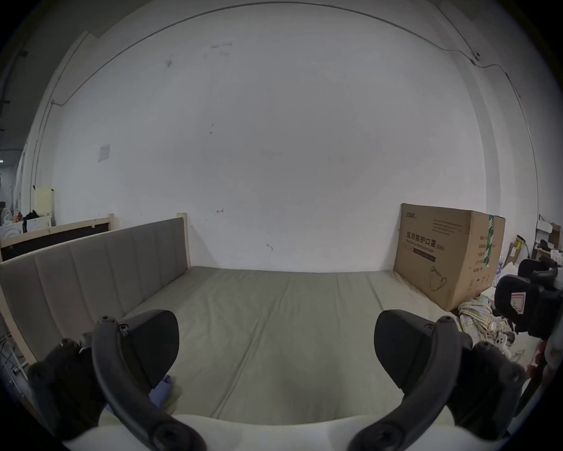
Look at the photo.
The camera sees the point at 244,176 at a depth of 104.8cm.
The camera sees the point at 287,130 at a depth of 99.4cm.
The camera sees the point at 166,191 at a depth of 107.6cm.
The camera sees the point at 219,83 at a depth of 94.8cm.
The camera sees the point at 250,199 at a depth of 106.7cm.
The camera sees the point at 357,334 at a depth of 51.6cm.
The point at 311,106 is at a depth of 96.2cm.
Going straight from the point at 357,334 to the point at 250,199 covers 91.7cm.
